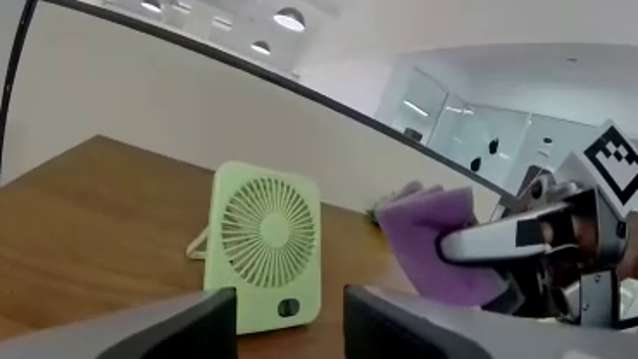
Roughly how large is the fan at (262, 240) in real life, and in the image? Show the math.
Actual span ≈ 16.5 cm
Endpoints: (262, 168), (262, 332)
Apparent span = 332 - 168 = 164 px
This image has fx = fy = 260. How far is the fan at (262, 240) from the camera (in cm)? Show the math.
Depth = focal length * actual span / apparent span = 260 * 16.5 / 164 = 26.2 cm
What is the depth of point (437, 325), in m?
0.070
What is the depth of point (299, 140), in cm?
67.6
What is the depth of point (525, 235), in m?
0.147
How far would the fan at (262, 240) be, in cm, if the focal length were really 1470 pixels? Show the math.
Depth = focal length * actual span / apparent span = 1470 * 16.5 / 164 = 147.9 cm
